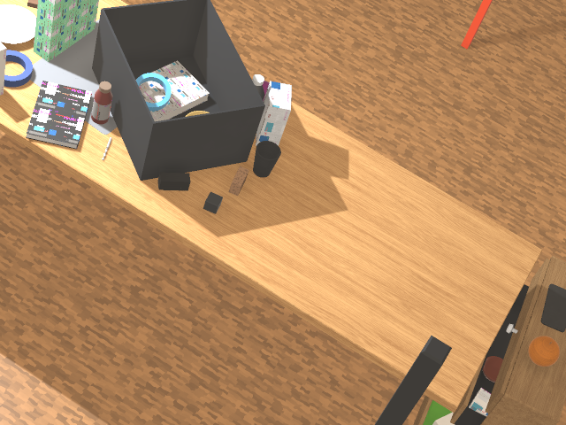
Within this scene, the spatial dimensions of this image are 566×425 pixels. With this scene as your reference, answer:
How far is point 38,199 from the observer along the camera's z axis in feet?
12.726

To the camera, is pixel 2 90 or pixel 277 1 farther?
pixel 277 1

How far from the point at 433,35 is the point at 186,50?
188.2cm

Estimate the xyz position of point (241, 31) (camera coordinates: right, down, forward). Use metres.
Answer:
(-0.163, -0.717, 4.612)

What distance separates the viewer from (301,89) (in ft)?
14.733

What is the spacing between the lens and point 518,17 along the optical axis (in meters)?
5.085

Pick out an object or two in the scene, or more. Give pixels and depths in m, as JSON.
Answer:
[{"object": "bottle", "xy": [102, 104], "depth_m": 2.982}]

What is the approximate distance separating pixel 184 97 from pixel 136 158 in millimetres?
267

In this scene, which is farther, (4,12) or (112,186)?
(4,12)

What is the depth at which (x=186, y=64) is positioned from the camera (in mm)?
3246

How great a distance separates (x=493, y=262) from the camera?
3.074 m

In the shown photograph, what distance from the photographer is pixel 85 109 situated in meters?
3.037

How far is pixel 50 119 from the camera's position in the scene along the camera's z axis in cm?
299.0

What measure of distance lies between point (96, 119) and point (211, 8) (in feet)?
1.396

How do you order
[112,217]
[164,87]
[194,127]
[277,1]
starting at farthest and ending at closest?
[277,1] > [112,217] > [164,87] > [194,127]

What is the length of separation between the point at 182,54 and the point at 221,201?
0.525m

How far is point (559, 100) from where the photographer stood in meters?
4.812

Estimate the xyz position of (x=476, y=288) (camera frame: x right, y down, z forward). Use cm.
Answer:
(49.9, 19.5, 300.6)
